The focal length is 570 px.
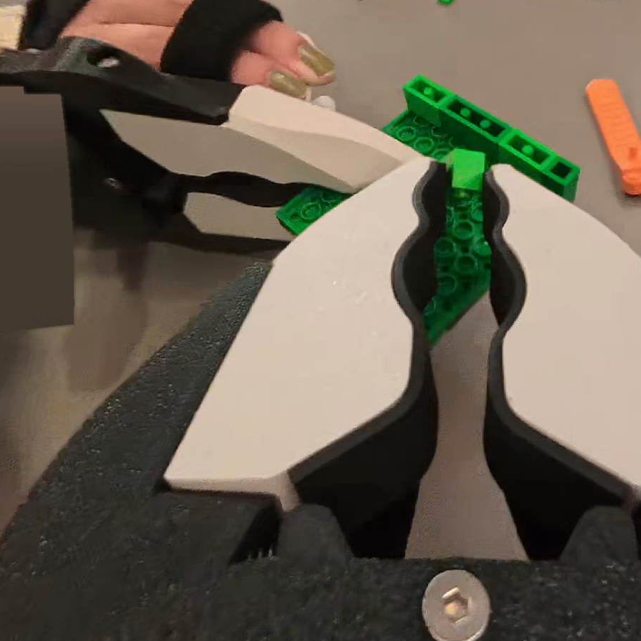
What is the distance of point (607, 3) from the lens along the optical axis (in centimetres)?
27.4

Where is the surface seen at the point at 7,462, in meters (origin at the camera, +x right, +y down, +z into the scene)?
(-0.115, 0.049, 0.277)

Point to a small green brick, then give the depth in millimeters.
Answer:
(467, 169), 134 millimeters

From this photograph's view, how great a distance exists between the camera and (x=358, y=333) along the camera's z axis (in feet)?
0.276

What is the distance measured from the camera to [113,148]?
197 mm

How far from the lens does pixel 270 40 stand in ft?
0.587

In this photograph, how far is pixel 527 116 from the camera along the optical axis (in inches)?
10.33

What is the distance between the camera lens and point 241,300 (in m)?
0.093

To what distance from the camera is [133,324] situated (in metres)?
0.285

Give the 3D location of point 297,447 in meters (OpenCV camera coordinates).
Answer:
(-0.001, 0.014, 0.073)

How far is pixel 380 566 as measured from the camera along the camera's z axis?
57mm

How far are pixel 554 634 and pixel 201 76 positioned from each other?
0.555 feet
